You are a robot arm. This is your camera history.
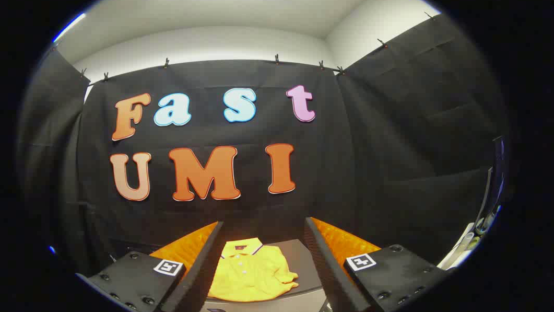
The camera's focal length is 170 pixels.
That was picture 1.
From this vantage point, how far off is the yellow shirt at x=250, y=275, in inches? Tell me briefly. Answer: Maybe 16.5 inches.
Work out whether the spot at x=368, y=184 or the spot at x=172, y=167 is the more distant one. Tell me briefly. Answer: The spot at x=368, y=184, it's more distant.
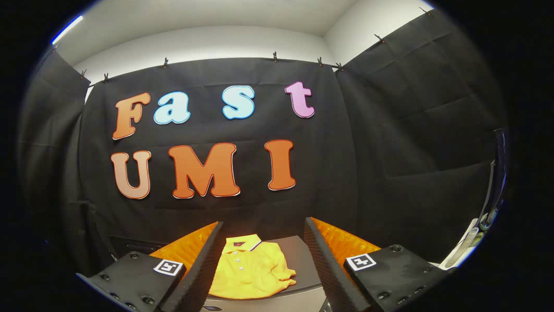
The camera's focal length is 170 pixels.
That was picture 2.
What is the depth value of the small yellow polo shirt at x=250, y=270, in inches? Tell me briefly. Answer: About 16.9 inches.
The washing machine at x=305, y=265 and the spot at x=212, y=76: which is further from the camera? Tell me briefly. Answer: It would be the spot at x=212, y=76.
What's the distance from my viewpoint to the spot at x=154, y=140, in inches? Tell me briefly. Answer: About 34.2 inches.
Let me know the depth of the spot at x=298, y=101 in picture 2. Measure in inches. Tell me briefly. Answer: I'd say 49.3 inches.
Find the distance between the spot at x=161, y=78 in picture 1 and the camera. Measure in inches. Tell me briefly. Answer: The spot at x=161, y=78 in picture 1 sits about 39.0 inches away.
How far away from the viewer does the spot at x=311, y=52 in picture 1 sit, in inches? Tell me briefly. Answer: The camera is 95.1 inches from the spot at x=311, y=52 in picture 1.
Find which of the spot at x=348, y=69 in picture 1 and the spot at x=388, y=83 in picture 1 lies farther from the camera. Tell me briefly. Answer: The spot at x=348, y=69 in picture 1 is further away.
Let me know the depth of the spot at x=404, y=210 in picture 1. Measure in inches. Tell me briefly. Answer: Looks like 32.9 inches.
